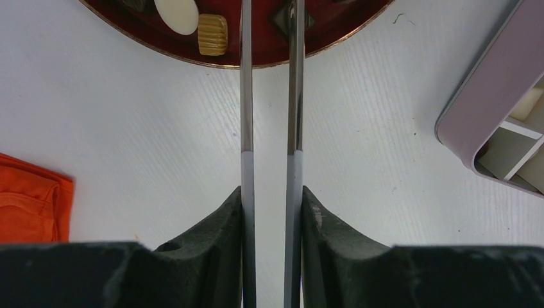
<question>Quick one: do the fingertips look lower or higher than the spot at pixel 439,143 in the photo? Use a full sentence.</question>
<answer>In the photo, the fingertips appear lower than the spot at pixel 439,143.</answer>
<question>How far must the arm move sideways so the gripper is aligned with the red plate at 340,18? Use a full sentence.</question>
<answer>The TCP must translate sideways to align with the red plate at 340,18, by 5.2 cm to the right.</answer>
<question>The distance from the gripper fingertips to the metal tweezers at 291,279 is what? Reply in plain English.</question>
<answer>Straight-line range from the fingertips to the metal tweezers at 291,279: 5.0 cm.</answer>
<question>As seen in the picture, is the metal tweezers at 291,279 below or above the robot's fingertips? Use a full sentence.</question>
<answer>In the picture, the metal tweezers at 291,279 is below the robot's fingertips.</answer>
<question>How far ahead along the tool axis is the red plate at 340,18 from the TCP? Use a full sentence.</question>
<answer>In the gripper's forward direction, the gap from the tips to the red plate at 340,18 measures 13.2 cm.</answer>
